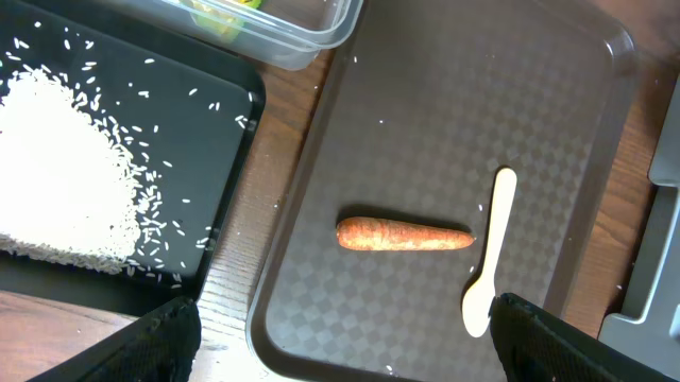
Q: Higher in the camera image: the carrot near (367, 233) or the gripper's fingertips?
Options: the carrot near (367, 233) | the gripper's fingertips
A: the carrot near (367, 233)
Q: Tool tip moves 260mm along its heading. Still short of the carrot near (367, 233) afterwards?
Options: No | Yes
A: No
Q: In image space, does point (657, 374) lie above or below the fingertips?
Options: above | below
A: below
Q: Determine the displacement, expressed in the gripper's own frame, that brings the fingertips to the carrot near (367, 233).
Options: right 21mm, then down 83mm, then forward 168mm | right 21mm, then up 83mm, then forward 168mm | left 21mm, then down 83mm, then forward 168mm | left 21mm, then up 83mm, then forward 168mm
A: right 21mm, then down 83mm, then forward 168mm
